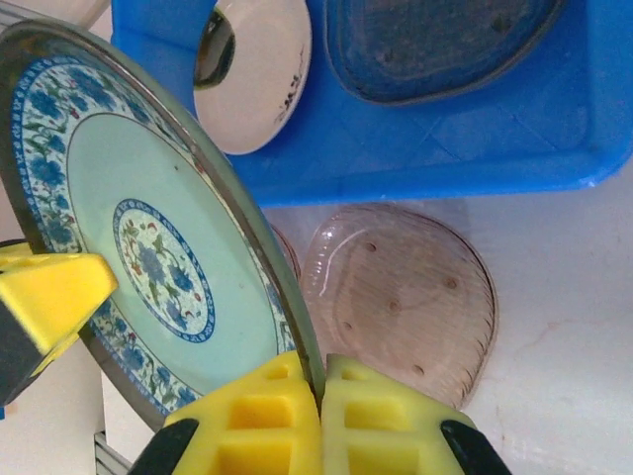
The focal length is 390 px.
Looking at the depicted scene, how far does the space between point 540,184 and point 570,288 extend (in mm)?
108

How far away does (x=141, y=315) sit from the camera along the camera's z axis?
0.525 feet

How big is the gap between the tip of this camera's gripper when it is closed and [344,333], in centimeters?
21.7

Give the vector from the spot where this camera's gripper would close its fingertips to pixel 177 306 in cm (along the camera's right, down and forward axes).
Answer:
(-5.1, -0.9, 4.8)

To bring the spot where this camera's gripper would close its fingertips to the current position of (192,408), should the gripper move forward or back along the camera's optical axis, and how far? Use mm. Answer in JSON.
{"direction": "back", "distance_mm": 27}

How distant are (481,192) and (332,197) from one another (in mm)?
69

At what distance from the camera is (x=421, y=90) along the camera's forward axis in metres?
0.224

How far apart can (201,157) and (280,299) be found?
0.094 feet

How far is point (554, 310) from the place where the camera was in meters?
0.209

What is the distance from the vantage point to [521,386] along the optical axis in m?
0.221

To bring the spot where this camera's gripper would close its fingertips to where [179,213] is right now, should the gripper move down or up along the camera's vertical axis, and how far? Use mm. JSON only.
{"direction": "up", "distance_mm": 41}

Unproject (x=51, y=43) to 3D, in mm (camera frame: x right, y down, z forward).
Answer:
(-65, -48, 95)

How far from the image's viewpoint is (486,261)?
0.761 feet

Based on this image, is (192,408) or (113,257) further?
(113,257)

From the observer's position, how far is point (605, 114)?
0.113 metres

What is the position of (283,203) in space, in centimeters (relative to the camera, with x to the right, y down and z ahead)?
(-1.7, -1.8, 21.0)

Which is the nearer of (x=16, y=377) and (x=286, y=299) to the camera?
(x=286, y=299)

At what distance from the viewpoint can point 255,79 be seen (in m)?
0.346

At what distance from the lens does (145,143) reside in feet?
0.358

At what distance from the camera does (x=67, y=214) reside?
15.5 cm

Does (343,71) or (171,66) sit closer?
(343,71)

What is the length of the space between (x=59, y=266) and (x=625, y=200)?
0.833 feet

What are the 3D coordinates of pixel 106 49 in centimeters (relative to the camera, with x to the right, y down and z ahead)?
(-4.2, -3.8, 7.7)

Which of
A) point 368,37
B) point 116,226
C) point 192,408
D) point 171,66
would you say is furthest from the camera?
point 171,66

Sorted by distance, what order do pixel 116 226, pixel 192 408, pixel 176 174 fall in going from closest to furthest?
1. pixel 192 408
2. pixel 176 174
3. pixel 116 226

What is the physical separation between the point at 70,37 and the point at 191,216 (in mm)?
51

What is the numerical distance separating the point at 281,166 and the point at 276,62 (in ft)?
0.286
